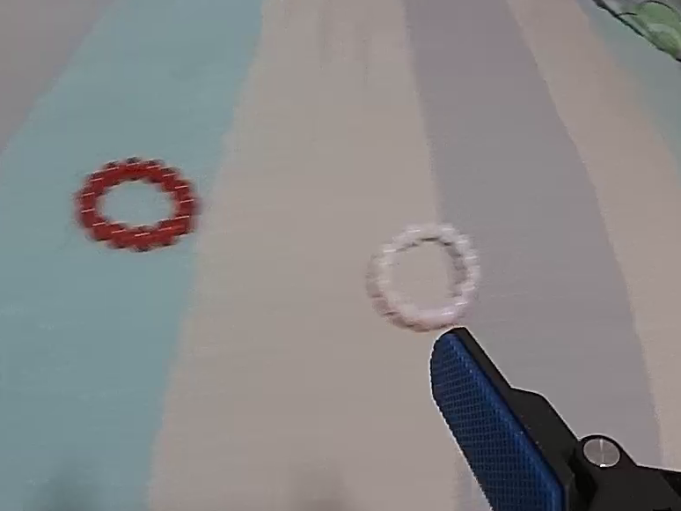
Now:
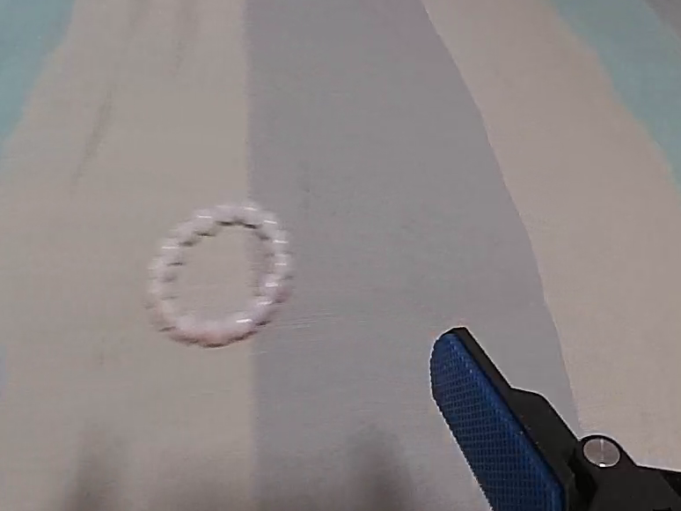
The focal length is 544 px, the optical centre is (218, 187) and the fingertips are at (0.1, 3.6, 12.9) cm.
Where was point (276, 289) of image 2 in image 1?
[470, 292]
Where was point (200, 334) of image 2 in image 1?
[416, 320]
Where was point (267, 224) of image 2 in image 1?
[459, 243]
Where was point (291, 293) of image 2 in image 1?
[478, 297]
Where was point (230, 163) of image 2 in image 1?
[422, 193]
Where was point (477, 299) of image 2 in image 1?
[597, 320]
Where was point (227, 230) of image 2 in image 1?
[427, 244]
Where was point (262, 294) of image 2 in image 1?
[459, 295]
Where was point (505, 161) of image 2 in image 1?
[611, 223]
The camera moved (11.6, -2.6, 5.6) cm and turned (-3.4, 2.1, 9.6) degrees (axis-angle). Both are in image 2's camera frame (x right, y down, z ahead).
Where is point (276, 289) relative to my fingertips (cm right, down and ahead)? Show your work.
In image 1: (470, 292)
Lens distortion: too large to triangulate
Estimated depth ≈ 23.9 cm
Right of the camera = (x − centre x) × depth / focal length = (276 − 218) × 23.9 / 544 = 2.5 cm
Down from the camera = (y − centre y) × depth / focal length = (289 − 187) × 23.9 / 544 = 4.5 cm
From the fingertips = (right, down, depth) − fingertips = (2.5, 4.5, 23.9) − (0.1, 3.6, 12.9) = (2.4, 0.9, 11.0) cm
If I closed now, would that point be between the fingertips? no
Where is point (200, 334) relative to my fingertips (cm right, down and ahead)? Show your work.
In image 1: (416, 320)
Lens distortion: too large to triangulate
Estimated depth ≈ 23.0 cm
Right of the camera ≈ -0.8 cm
Down from the camera ≈ 6.4 cm
From the fingertips = (right, down, depth) − fingertips = (-0.8, 6.4, 23.0) − (0.1, 3.6, 12.9) = (-0.9, 2.8, 10.1) cm
If I closed now, would that point be between the fingertips? no
